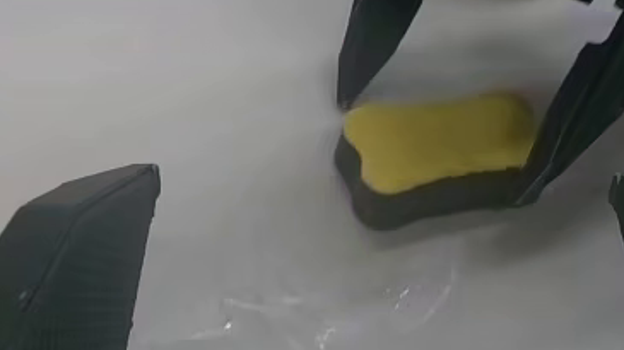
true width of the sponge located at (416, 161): 1.4 in
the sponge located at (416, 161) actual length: 2.3 in
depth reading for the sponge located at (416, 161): 8.0 in
